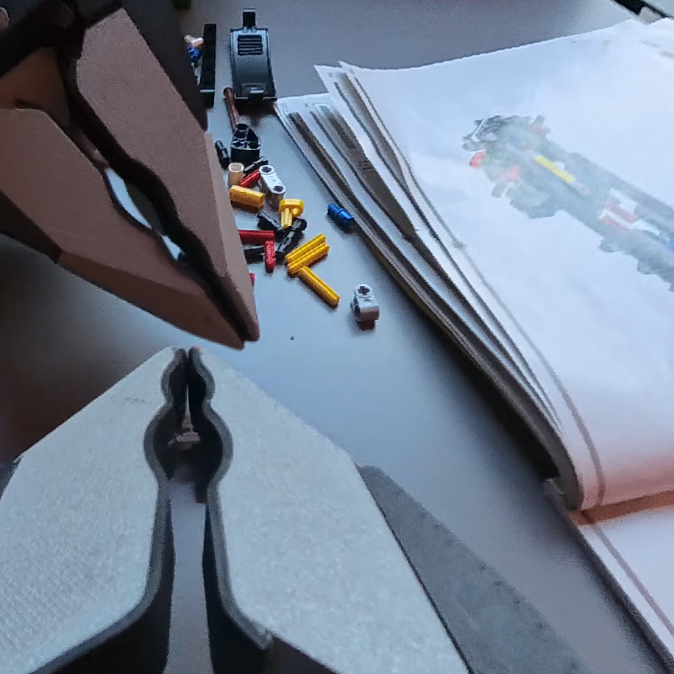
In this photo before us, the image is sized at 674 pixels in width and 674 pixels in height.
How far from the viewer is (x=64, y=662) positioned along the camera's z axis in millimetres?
56

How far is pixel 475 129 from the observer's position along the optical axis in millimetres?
323

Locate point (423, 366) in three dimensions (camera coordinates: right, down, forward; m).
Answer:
(0.031, 0.014, 0.245)

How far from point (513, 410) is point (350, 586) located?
17.3 centimetres

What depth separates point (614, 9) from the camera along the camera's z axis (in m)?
0.48

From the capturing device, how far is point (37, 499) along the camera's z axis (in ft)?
0.26

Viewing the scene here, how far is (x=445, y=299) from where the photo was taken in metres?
0.25

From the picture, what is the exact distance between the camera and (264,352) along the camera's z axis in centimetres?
23.7

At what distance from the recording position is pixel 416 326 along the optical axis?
0.26 meters

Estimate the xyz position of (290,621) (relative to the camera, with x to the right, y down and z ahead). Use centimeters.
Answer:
(-0.5, 3.4, 6.8)

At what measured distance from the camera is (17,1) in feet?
0.51

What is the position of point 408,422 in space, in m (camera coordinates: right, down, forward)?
(0.024, 0.033, 0.226)

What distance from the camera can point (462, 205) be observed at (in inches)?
11.11
